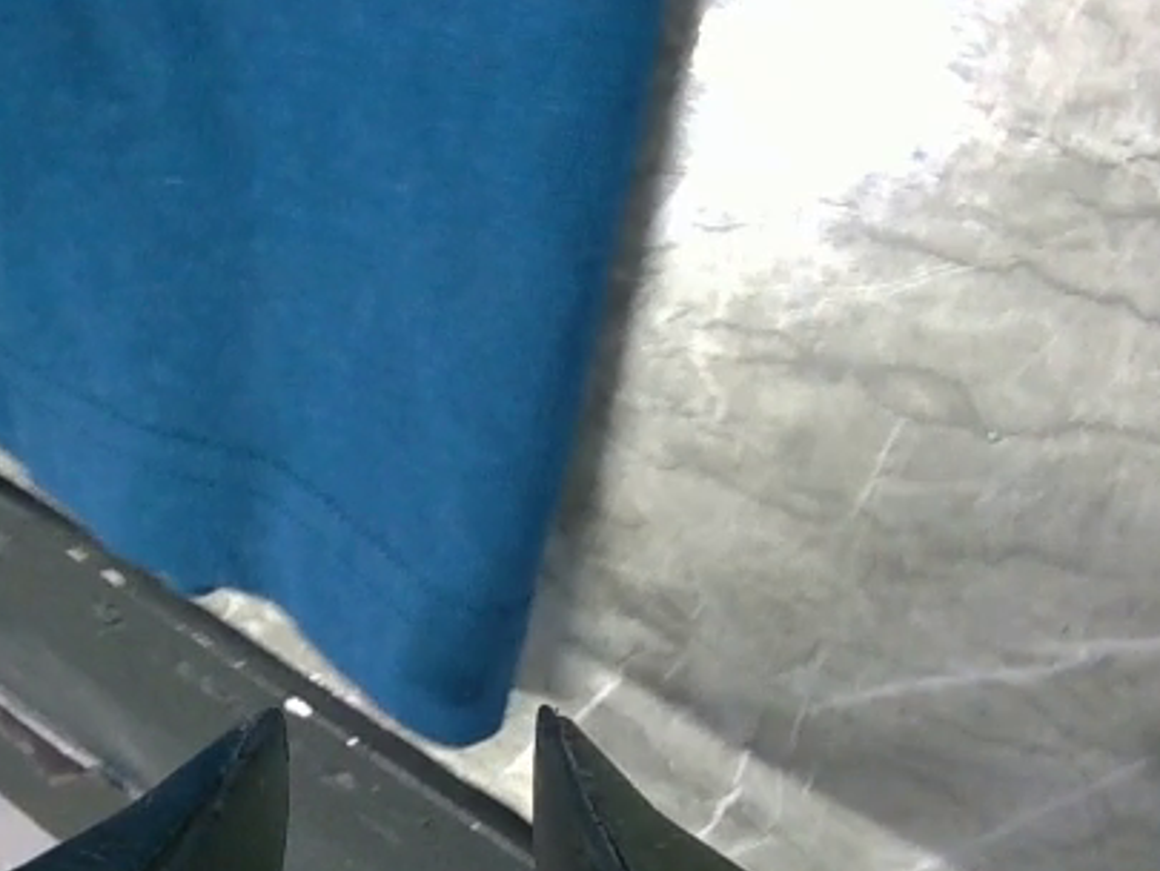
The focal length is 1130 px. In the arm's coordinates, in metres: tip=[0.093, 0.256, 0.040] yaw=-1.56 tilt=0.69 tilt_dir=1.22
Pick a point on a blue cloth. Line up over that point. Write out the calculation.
Blue cloth: at (230, 216)
Spot straight below the gripper: (483, 673)
Offset right in the picture ≈ -0.045 m
Offset up in the picture ≈ 0.055 m
Picture right, in the arm's axes = (cos(yaw), sin(yaw)) = (cos(-1.56), sin(-1.56)) = (0.011, -1.000)
Picture up, in the arm's axes = (-sin(yaw), cos(yaw)) = (1.000, 0.011)
Move = offset right * picture right + offset up * picture up = -0.045 * (0.011, -1.000) + 0.055 * (1.000, 0.011) = (0.055, 0.046) m
New position = tip + move = (0.093, 0.256) + (0.055, 0.046) = (0.148, 0.302) m
Distance to move = sqrt(0.055^2 + 0.046^2) = 0.072 m
Lined up to begin with (within 0.02 m)? 0.072 >= 0.02, so no
